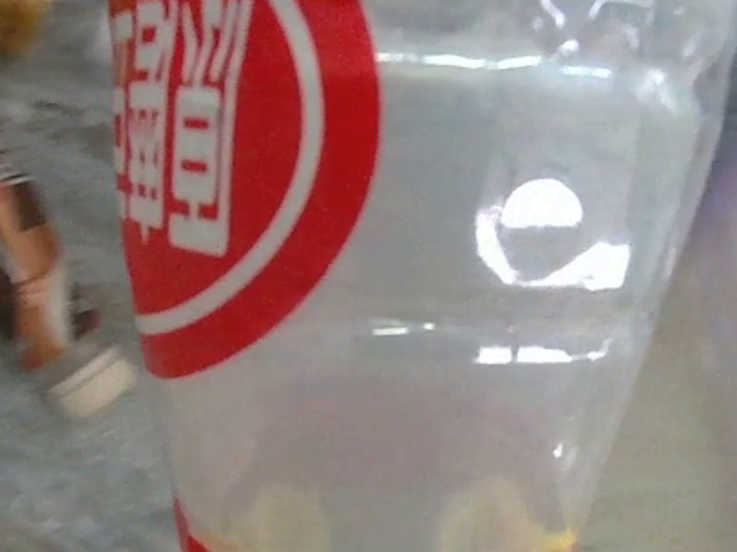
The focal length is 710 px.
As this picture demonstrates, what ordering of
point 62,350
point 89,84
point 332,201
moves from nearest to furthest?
point 332,201 < point 62,350 < point 89,84

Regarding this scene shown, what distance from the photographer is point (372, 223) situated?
0.043 meters

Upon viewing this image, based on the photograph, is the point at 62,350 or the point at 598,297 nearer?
the point at 598,297

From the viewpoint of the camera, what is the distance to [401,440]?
45 mm

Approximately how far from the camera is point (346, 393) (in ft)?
0.142

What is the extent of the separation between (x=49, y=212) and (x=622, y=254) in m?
0.330

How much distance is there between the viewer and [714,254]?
681mm

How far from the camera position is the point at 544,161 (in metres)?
0.044

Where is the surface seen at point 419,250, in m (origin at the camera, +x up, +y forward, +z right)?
(0.001, 0.043, 0.003)

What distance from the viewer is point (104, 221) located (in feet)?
1.146

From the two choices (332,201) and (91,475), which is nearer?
(332,201)

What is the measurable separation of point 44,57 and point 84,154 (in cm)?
6.0

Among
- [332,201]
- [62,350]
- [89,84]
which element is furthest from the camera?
[89,84]

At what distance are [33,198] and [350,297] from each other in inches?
10.48

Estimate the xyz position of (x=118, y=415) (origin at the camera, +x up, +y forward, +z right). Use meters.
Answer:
(-0.062, 0.306, -0.110)

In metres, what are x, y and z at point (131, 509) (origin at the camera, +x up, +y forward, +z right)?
(-0.099, 0.291, -0.100)

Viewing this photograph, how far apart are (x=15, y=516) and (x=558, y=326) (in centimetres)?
27.3

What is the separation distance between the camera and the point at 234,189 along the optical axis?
43mm

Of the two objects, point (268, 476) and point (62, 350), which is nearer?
point (268, 476)

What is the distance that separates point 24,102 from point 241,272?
1.175 ft

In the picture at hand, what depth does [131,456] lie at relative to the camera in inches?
11.87

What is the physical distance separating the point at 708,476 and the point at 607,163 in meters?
0.720

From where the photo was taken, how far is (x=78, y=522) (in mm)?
274
